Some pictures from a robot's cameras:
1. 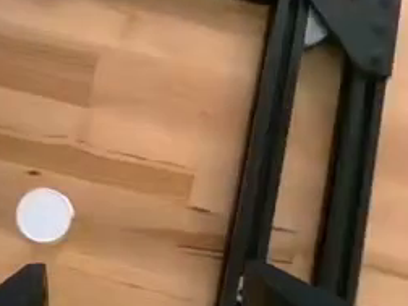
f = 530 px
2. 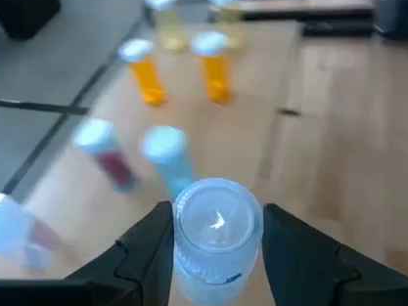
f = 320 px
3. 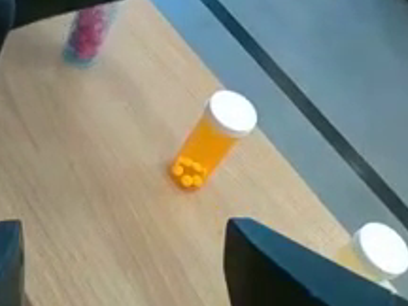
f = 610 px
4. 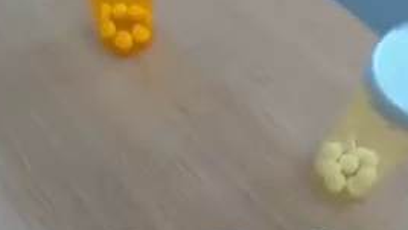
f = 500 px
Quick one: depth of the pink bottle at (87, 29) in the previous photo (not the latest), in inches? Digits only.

14

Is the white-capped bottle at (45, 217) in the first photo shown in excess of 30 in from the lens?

no

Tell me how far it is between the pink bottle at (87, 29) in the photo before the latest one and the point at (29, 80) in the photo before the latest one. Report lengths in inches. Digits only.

2

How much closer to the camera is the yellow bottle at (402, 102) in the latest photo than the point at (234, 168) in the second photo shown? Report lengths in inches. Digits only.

6

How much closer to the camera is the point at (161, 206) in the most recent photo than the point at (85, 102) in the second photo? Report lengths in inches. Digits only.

74

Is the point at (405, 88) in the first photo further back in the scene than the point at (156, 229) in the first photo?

yes

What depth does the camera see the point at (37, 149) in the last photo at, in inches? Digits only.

7

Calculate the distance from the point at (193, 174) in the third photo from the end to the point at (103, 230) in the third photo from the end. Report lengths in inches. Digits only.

3

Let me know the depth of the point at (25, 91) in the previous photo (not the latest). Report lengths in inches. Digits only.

14

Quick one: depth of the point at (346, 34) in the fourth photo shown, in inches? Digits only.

8

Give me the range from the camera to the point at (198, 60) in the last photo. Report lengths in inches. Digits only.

7

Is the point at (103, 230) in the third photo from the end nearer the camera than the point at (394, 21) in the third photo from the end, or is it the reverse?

point at (103, 230) in the third photo from the end

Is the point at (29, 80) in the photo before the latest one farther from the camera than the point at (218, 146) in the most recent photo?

yes

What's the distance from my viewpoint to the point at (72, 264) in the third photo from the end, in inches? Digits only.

9

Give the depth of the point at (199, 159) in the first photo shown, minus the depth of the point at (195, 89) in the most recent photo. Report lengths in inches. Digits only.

6

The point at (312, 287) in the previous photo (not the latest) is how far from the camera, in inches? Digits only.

3

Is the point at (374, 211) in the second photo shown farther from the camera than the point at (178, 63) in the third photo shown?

no

